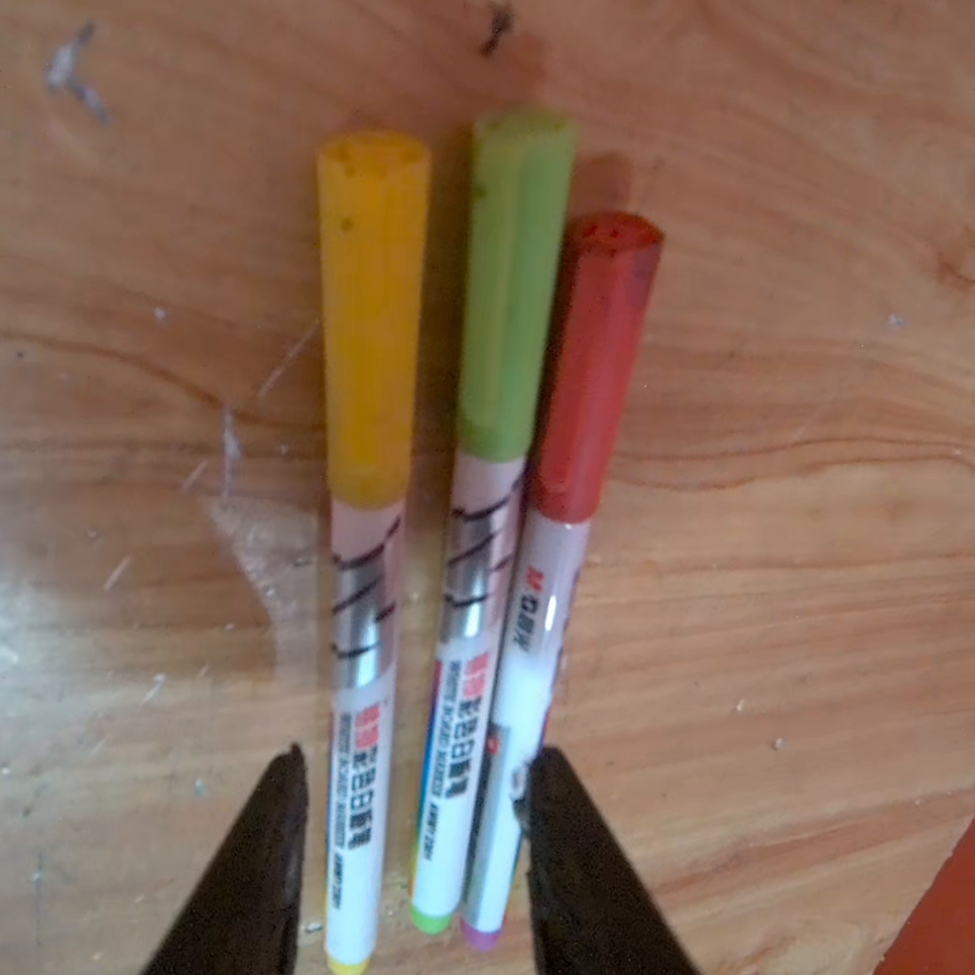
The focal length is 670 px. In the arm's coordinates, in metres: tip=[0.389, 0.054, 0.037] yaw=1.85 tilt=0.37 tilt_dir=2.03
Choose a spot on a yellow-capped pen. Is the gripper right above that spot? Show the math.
Yellow-capped pen: pixel (363, 654)
Where the gripper would land: (387, 731)
Gap right in the picture: about -0.004 m
Gap up in the picture: about 0.017 m
Picture right, in the arm's axes = (cos(yaw), sin(yaw)) = (cos(1.85), sin(1.85)) = (-0.276, 0.961)
Picture up, in the arm's axes = (-sin(yaw), cos(yaw)) = (-0.961, -0.276)
Move = gap right * picture right + gap up * picture up = -0.004 * (-0.276, 0.961) + 0.017 * (-0.961, -0.276) = (-0.015, -0.009) m
New position = tip + move = (0.389, 0.054) + (-0.015, -0.009) = (0.374, 0.045) m
Length of the move = sqrt((-0.015)^2 + (-0.009)^2) = 0.017 m
Lined up (within 0.02 m)? 0.017 < 0.02, so yes
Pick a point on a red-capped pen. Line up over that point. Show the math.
Red-capped pen: pixel (549, 614)
Where the gripper would land: (387, 731)
Gap right in the picture: about 0.028 m
Gap up in the picture: about 0.013 m
Picture right, in the arm's axes = (cos(yaw), sin(yaw)) = (cos(1.85), sin(1.85)) = (-0.276, 0.961)
Picture up, in the arm's axes = (-sin(yaw), cos(yaw)) = (-0.961, -0.276)
Move = gap right * picture right + gap up * picture up = 0.028 * (-0.276, 0.961) + 0.013 * (-0.961, -0.276) = (-0.020, 0.023) m
New position = tip + move = (0.389, 0.054) + (-0.020, 0.023) = (0.369, 0.077) m
Length of the move = sqrt((-0.020)^2 + 0.023^2) = 0.030 m
Already lined up (within 0.02 m)? 0.030 >= 0.02, so no
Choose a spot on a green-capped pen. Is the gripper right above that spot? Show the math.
Green-capped pen: pixel (482, 634)
Where the gripper would land: (387, 731)
Gap right in the picture: about 0.016 m
Gap up in the picture: about 0.012 m
Picture right, in the arm's axes = (cos(yaw), sin(yaw)) = (cos(1.85), sin(1.85)) = (-0.276, 0.961)
Picture up, in the arm's axes = (-sin(yaw), cos(yaw)) = (-0.961, -0.276)
Move = gap right * picture right + gap up * picture up = 0.016 * (-0.276, 0.961) + 0.012 * (-0.961, -0.276) = (-0.016, 0.012) m
New position = tip + move = (0.389, 0.054) + (-0.016, 0.012) = (0.373, 0.066) m
Length of the move = sqrt((-0.016)^2 + 0.012^2) = 0.02000 m
Lined up (within 0.02 m)? 0.02000 >= 0.02, so no
